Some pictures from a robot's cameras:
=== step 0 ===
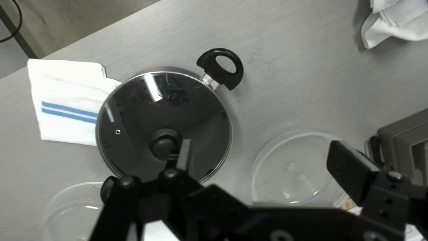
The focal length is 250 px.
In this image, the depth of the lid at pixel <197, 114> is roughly 17.1 inches.
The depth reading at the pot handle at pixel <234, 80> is 17.0 inches.
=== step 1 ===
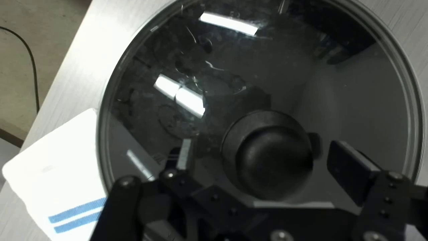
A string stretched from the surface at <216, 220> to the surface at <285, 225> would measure 0.9 inches.
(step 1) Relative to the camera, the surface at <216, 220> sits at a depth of 3.3 inches.
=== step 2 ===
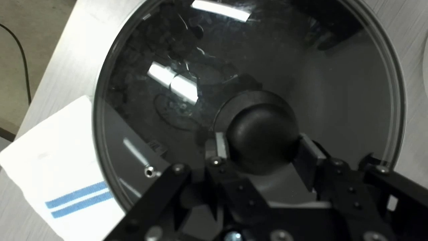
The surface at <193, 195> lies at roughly 4.5 inches from the camera.
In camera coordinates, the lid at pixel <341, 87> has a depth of 8.1 inches.
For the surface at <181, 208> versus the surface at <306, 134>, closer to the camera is the surface at <181, 208>.
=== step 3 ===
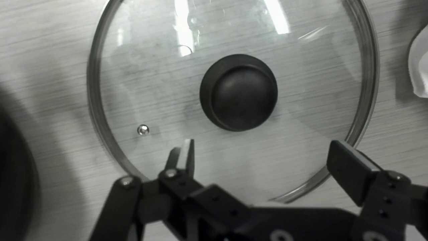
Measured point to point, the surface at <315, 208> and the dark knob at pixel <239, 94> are 3.8 inches apart.
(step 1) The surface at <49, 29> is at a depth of 43.5 inches.
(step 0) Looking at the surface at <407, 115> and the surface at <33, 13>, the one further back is the surface at <33, 13>.
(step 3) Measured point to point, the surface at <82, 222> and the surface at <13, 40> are 7.1 inches apart.
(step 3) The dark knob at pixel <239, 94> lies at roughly 6.9 inches from the camera.
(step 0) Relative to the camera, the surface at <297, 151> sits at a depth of 23.4 inches.
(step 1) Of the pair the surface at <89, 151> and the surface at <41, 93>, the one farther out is the surface at <41, 93>.
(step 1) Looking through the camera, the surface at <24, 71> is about 44.6 inches away.
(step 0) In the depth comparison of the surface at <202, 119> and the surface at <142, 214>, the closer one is the surface at <142, 214>.
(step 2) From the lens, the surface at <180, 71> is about 7.7 inches away.
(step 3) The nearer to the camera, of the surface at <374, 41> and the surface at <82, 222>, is the surface at <374, 41>.
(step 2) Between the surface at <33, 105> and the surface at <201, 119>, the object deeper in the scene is the surface at <33, 105>.
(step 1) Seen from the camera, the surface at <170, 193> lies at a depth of 4.2 inches.
